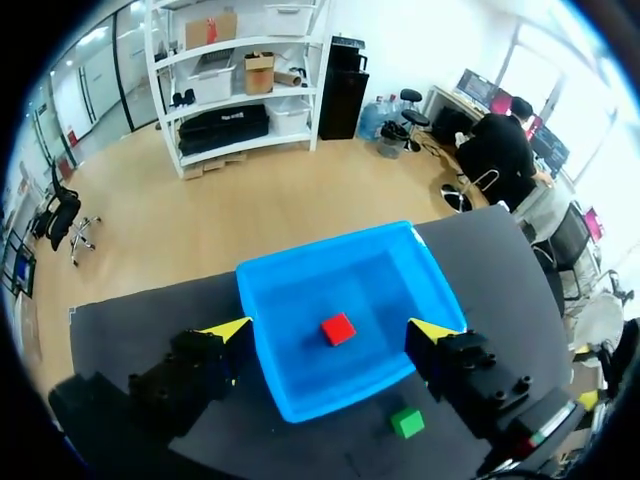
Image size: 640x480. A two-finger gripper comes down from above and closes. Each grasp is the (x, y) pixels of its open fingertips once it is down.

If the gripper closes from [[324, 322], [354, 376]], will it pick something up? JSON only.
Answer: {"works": false, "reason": "blocked"}

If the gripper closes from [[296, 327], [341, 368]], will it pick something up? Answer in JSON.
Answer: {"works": false, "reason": "slips"}

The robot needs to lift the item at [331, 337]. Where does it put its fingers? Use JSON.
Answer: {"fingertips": [[316, 342], [352, 320]]}

